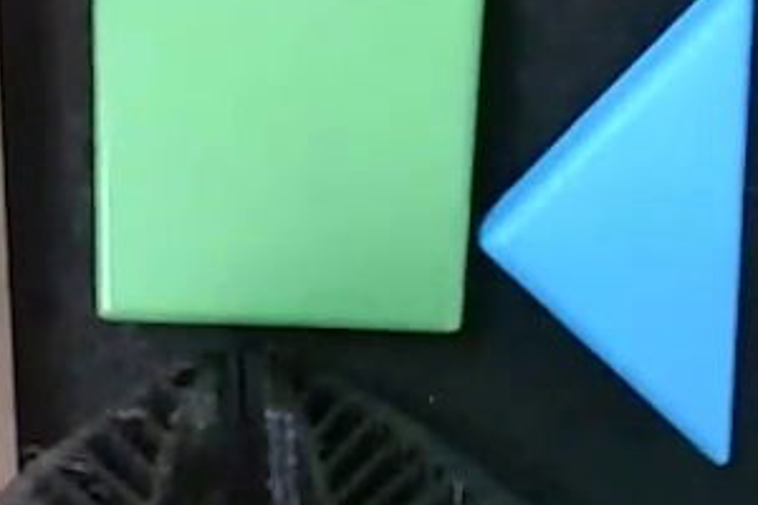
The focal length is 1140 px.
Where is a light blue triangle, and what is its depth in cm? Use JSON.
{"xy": [640, 218], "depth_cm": 11.2}
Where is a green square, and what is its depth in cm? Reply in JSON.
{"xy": [279, 137], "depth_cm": 11.1}
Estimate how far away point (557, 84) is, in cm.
11.8
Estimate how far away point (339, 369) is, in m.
0.126
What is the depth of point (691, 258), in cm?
11.3
